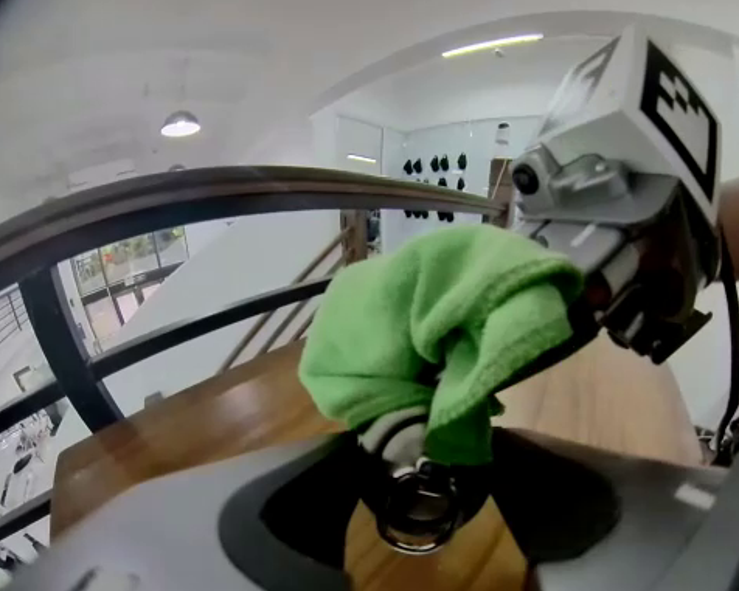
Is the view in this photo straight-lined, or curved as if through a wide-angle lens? Curved, like a wide-angle lens
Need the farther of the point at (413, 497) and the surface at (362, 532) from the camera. surface at (362, 532)
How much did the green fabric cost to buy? The photo can't tell us what the fabric cost.
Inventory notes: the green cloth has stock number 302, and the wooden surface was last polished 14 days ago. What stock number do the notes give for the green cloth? 302
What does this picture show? A wrist or gripper camera view shows a green cloth draped over an object above a wooden surface, with another camera-carrying device beside it and a railing and white-walled room behind.
